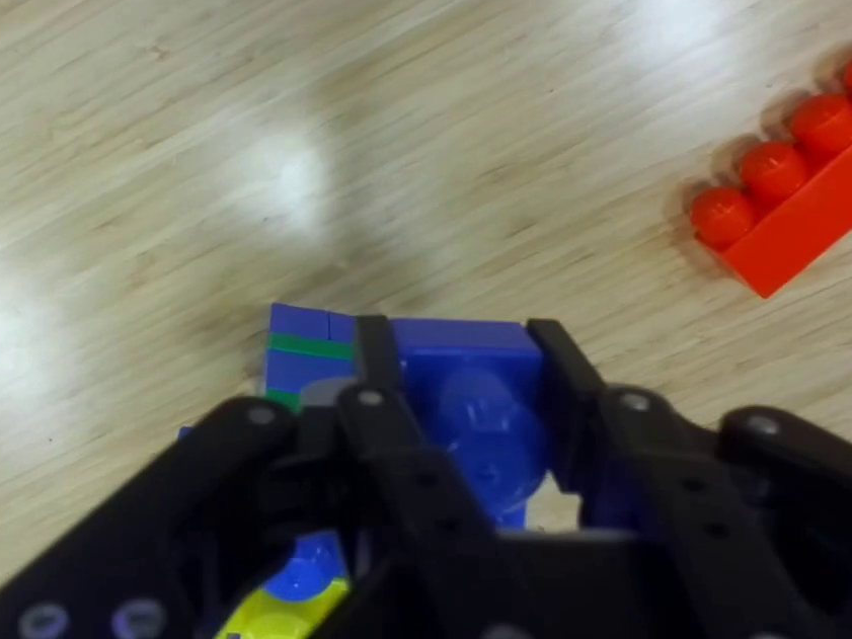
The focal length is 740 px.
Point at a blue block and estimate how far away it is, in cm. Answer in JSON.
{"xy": [295, 321], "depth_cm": 39.9}
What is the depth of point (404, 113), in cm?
37.9
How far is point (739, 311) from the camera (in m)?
0.427
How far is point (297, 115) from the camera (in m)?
0.377
